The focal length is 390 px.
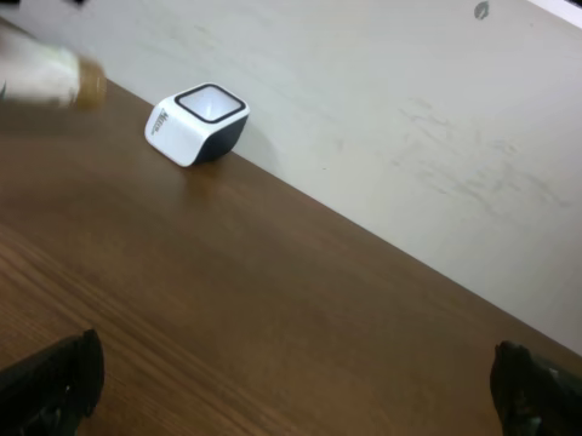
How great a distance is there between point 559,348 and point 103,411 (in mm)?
659

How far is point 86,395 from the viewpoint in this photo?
9.2cm

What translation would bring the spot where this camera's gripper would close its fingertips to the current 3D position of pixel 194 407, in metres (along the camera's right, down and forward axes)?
(-0.063, 0.092, 0.167)

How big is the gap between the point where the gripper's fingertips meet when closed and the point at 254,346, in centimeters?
24.8

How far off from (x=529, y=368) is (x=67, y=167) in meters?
0.447

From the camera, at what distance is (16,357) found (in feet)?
0.773

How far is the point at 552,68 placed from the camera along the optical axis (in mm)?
496

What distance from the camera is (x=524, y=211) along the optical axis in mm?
569

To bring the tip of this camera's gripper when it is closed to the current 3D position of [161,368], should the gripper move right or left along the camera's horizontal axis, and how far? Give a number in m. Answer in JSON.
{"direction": "left", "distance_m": 0.089}

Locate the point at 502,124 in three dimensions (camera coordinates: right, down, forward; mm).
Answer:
(288, -128, 534)

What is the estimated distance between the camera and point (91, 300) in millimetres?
294

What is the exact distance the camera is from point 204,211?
1.532 ft

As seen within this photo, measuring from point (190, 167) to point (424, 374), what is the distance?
38.4 cm

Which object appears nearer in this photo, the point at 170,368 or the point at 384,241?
the point at 170,368

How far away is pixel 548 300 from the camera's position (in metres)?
0.607

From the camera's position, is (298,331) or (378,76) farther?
(378,76)

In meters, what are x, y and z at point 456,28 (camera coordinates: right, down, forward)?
(0.215, -0.247, 0.508)

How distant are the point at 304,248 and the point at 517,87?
350mm

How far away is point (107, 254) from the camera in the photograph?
0.339m

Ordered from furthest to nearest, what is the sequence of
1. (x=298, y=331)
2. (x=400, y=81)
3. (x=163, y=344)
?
(x=400, y=81) → (x=298, y=331) → (x=163, y=344)

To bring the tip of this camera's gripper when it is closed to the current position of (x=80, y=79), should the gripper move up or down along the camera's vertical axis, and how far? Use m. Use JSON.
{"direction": "up", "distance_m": 0.149}

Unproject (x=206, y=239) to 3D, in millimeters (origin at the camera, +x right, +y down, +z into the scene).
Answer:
(-91, 23, 423)

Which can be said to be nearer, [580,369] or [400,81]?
[400,81]

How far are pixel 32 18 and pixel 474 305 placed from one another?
0.873 meters

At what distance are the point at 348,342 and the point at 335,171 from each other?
11.95 inches

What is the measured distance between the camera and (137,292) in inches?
12.61

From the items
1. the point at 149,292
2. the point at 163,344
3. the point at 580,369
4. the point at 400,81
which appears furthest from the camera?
the point at 580,369
